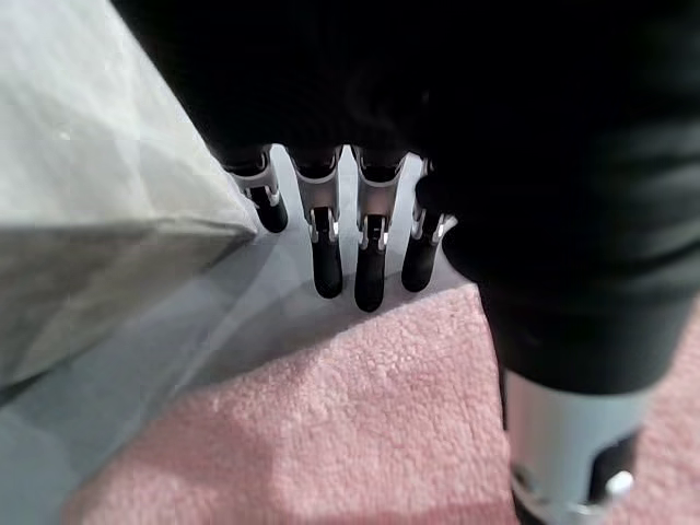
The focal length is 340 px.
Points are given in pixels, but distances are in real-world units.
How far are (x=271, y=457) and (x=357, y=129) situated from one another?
0.125 metres

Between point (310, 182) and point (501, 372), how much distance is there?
0.304 feet

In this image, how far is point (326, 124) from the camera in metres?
0.071

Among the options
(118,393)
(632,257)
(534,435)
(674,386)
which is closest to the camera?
(632,257)

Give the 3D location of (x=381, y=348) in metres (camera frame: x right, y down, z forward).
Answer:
(0.010, 0.028, 0.146)

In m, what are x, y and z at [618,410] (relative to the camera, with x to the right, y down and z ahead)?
(0.049, 0.024, 0.063)

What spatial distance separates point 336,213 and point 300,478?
0.347 ft

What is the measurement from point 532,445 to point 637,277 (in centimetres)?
4.4

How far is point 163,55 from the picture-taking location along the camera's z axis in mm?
63

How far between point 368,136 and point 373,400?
0.335 ft

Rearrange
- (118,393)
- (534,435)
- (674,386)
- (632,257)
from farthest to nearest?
(118,393)
(674,386)
(534,435)
(632,257)

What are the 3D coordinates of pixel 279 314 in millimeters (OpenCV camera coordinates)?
(-38, 15, 166)

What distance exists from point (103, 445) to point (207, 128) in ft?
0.560

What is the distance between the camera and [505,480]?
0.390 ft

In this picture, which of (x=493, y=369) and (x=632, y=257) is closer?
(x=632, y=257)

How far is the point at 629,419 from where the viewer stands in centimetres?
6.7

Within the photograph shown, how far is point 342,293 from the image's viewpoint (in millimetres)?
160

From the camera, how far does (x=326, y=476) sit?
0.128 metres

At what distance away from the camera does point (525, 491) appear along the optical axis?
0.083 m

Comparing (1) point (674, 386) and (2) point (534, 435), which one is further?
(1) point (674, 386)

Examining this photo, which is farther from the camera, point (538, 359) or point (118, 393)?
point (118, 393)

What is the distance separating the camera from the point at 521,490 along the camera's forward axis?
0.084 metres

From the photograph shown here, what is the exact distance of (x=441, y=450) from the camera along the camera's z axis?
0.124 meters
